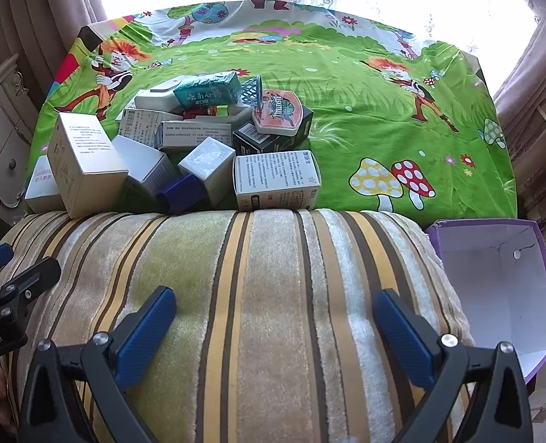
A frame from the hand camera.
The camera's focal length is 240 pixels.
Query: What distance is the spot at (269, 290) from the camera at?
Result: 0.108 m.
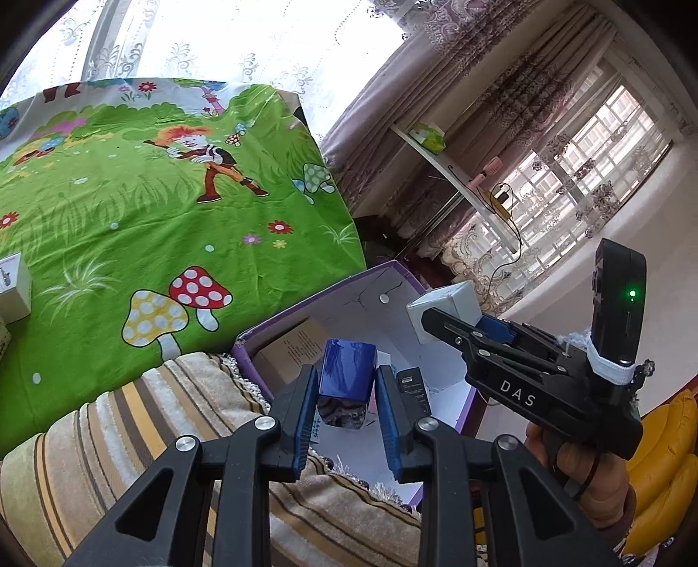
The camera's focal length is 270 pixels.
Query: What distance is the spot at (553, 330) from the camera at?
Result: 0.984 m.
